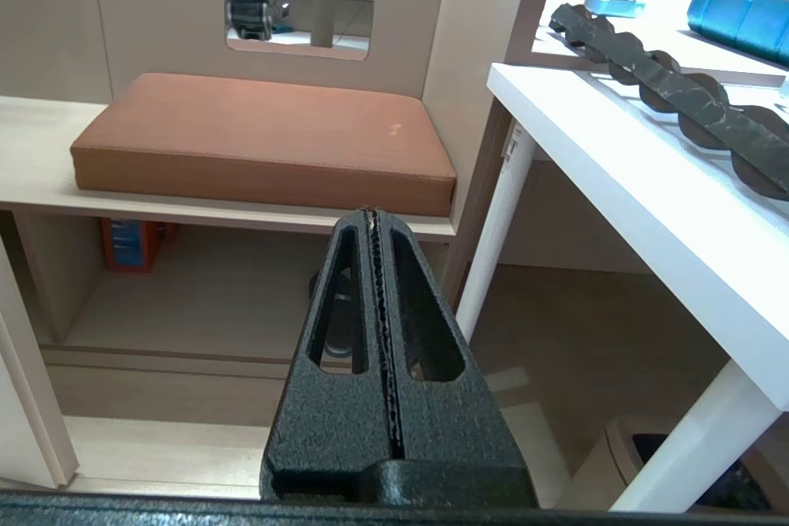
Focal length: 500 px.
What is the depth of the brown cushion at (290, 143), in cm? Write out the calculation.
Real size ≈ 68.2 cm
Endpoints: (86, 128), (447, 156)
Size in the image = √((447 − 86)² + (156 − 128)²) = 362 px
Depth = focal length × real size / size in the image = 500 × 68.2 / 362 = 94.2 cm
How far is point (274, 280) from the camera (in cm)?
128.9
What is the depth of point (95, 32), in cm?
116.2
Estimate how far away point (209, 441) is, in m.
0.998
